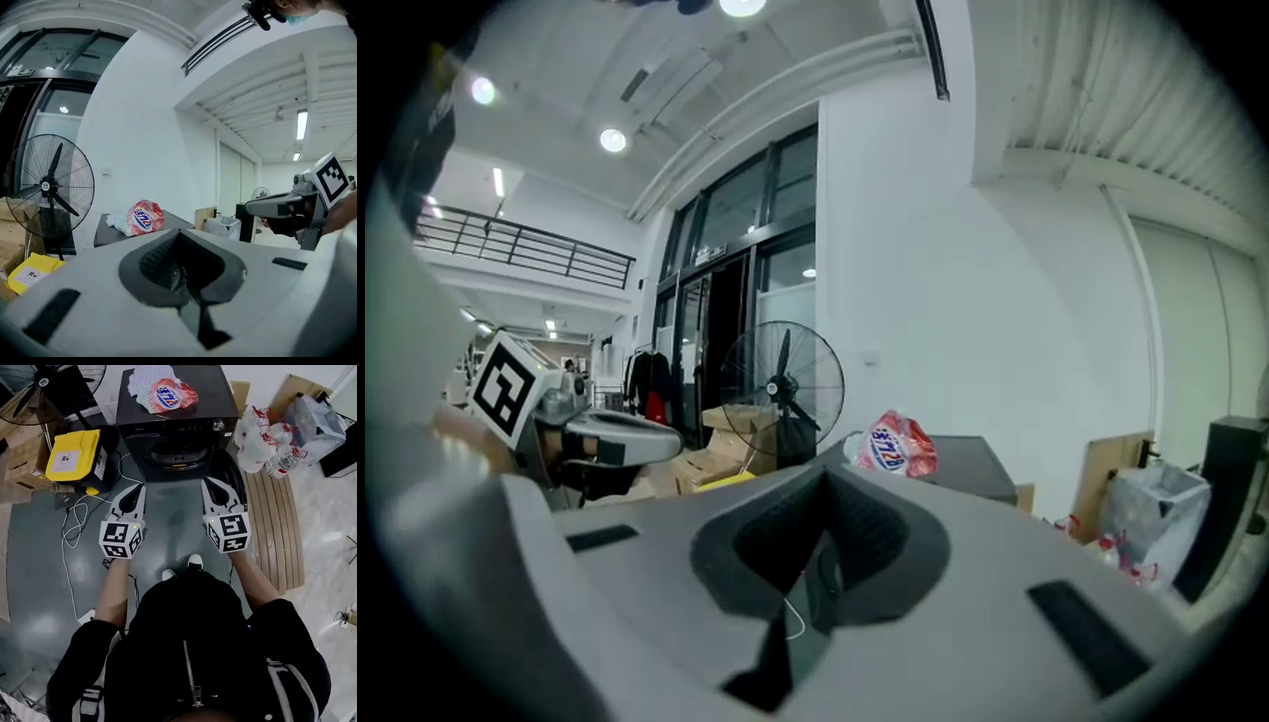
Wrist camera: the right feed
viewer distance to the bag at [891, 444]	0.55 m
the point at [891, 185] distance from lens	1.27 m
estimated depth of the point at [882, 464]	0.53 m
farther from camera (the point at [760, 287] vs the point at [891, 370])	the point at [760, 287]
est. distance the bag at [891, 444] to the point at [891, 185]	1.70 m
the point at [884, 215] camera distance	1.29 m
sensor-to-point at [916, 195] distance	1.19 m
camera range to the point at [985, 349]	1.00 m
